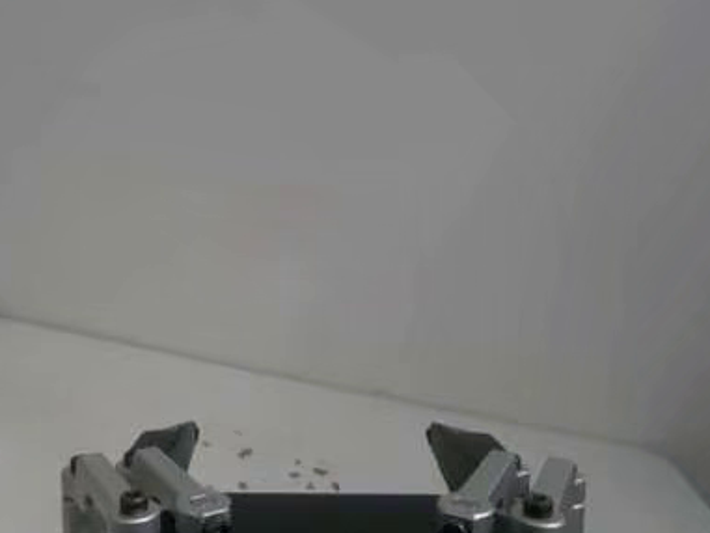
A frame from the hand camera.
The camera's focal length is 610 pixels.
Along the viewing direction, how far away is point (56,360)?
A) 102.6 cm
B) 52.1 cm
B
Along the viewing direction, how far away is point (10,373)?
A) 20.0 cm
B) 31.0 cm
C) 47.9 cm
C
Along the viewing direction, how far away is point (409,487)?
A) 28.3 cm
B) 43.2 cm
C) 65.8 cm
B
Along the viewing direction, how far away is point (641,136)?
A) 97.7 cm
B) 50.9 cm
B
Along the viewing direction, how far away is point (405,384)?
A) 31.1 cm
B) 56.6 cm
B
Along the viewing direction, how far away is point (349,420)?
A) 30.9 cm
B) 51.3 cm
B
